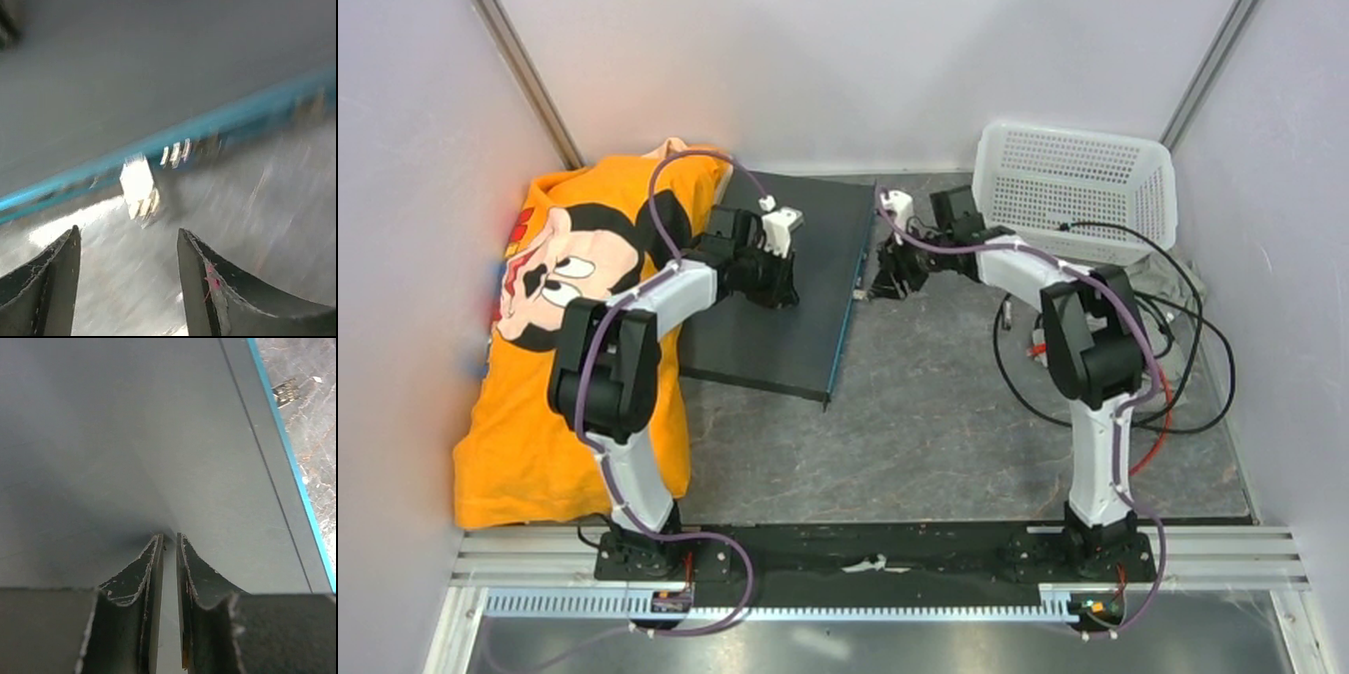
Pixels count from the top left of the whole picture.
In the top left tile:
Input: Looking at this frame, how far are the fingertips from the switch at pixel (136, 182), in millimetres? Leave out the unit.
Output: 38
